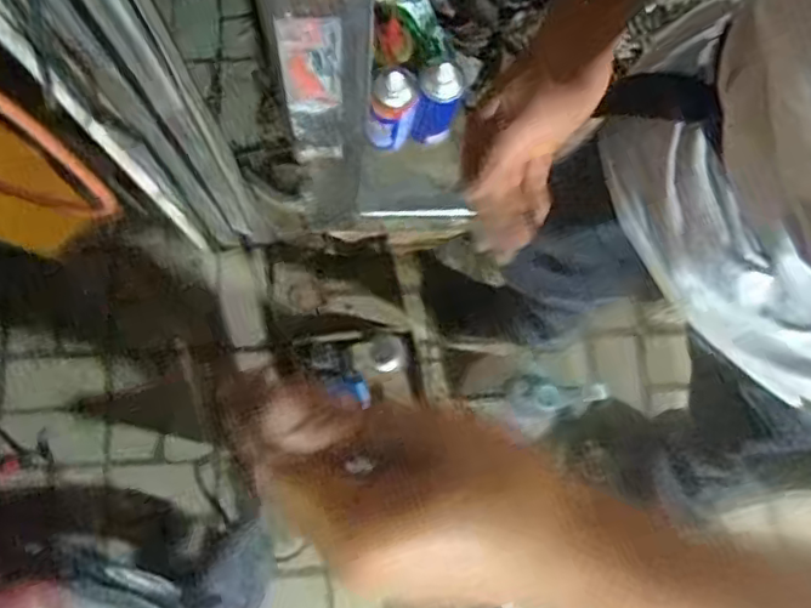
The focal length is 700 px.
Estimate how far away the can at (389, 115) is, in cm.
96.9
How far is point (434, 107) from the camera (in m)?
0.94
